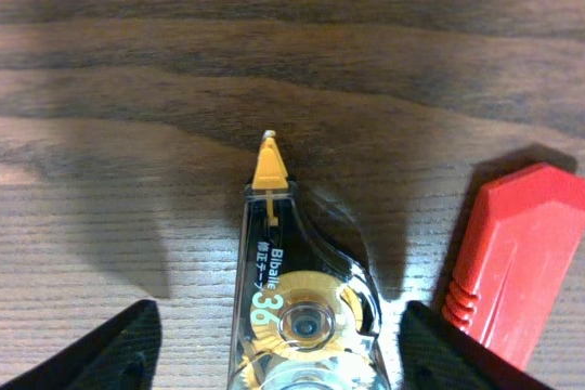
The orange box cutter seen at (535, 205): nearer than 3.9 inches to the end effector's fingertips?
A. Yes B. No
A
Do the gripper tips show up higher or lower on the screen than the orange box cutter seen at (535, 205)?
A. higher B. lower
B
